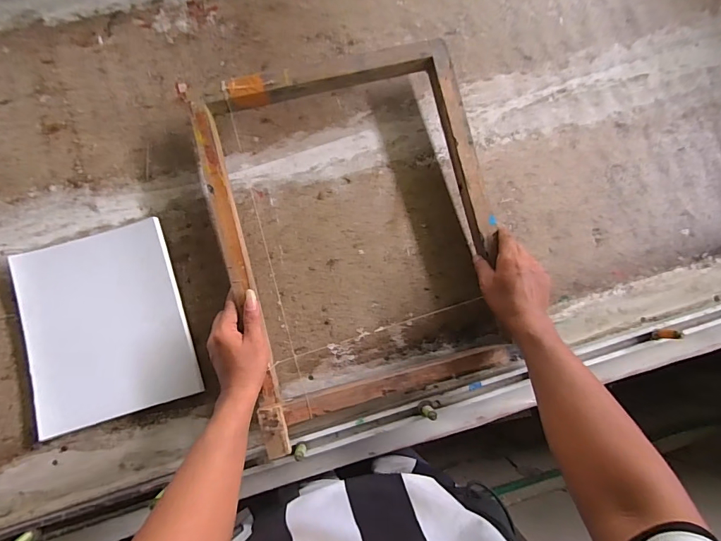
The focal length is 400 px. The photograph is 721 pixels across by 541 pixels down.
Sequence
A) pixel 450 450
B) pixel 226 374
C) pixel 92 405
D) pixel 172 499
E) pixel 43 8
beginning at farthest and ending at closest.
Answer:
pixel 450 450, pixel 43 8, pixel 92 405, pixel 226 374, pixel 172 499

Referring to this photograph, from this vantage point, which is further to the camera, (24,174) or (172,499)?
(24,174)

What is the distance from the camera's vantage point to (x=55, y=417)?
1.870ft

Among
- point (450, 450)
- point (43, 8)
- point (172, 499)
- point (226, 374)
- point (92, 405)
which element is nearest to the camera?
point (172, 499)

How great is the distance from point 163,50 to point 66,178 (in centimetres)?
25.4

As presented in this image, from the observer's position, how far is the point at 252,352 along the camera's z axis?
0.535 m

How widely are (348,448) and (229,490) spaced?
0.199 m

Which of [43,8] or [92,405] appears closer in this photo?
[92,405]

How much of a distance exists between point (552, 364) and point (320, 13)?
64.6 cm

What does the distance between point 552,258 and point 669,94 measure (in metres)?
0.349

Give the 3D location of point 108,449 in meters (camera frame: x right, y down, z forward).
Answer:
(-0.364, 0.259, 0.583)

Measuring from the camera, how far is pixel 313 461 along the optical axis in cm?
58.7

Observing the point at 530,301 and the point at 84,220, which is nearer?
the point at 530,301

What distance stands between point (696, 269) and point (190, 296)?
0.804 metres

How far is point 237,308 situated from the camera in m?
0.566

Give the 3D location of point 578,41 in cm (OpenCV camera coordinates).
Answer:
(37.2, -39.0, 68.5)

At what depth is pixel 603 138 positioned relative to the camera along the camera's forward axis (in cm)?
66.7

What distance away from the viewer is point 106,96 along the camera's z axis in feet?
2.091

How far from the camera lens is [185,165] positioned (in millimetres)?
639

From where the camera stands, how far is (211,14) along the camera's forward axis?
0.659 meters

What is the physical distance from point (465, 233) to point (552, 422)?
307 mm

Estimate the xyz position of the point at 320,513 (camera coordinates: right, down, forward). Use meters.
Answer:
(-0.042, 0.254, 0.422)

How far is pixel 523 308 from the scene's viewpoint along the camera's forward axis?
521 millimetres
